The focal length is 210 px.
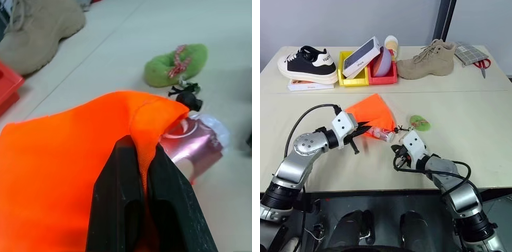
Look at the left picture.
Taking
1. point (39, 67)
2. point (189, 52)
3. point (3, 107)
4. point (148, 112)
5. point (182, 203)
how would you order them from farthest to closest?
point (39, 67), point (3, 107), point (189, 52), point (148, 112), point (182, 203)

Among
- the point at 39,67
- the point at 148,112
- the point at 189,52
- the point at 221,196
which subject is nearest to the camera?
the point at 148,112

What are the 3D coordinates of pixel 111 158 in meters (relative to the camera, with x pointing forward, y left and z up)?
(0.073, 0.005, -0.012)

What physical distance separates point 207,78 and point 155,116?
160mm

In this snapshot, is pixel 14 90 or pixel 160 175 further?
pixel 14 90

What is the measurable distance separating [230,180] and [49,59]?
369mm

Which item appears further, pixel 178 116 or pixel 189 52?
pixel 189 52

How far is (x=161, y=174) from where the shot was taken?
6.8 centimetres

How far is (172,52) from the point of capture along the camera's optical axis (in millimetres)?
259

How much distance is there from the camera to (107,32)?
415 mm

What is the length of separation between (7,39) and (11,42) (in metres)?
0.012

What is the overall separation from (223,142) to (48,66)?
35.2 cm

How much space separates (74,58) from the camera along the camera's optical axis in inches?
14.84

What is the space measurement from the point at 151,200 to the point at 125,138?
27 millimetres

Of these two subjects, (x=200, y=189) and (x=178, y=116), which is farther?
(x=200, y=189)

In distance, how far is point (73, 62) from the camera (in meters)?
0.364

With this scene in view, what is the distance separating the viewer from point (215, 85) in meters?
0.219

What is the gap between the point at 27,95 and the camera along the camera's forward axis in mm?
328

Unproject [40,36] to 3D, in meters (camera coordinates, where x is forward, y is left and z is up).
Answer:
(0.374, 0.158, 0.166)

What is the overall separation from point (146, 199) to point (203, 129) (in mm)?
68

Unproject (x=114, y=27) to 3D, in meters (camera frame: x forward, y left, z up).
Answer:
(0.425, 0.025, 0.204)

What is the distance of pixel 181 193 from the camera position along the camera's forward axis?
0.064 metres

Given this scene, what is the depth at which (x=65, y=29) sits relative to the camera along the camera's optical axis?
436 mm
